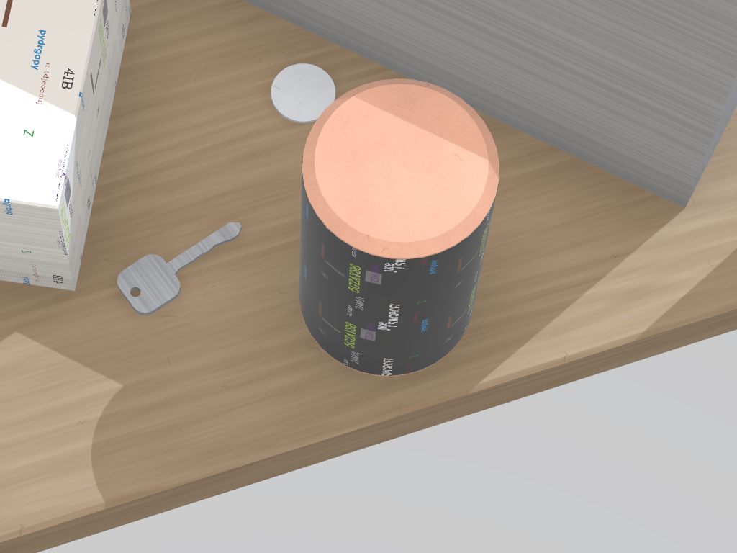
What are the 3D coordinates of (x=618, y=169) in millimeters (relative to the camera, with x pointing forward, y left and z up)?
(936, -96, 41)

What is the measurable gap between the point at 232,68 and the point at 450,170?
0.175 meters

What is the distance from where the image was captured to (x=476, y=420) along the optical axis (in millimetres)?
1648

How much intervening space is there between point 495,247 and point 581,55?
92 mm

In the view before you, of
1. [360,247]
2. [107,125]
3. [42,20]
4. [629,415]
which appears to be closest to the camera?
[360,247]

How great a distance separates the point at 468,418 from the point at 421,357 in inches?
30.03

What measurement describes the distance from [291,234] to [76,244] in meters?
0.083

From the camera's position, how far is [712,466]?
5.386 feet

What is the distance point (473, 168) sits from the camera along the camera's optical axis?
2.645 ft

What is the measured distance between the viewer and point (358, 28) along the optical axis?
938mm

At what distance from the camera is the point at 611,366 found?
0.937 meters

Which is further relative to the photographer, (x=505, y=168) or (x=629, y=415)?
(x=629, y=415)

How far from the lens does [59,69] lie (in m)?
0.864

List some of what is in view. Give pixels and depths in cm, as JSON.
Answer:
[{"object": "key", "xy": [163, 274], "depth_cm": 91.6}]

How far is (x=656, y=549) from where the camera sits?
1618 mm

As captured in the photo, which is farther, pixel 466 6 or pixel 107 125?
pixel 107 125

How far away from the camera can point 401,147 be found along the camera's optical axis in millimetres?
808

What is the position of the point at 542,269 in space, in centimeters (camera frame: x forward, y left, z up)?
(92.6, -6.6, 0.3)
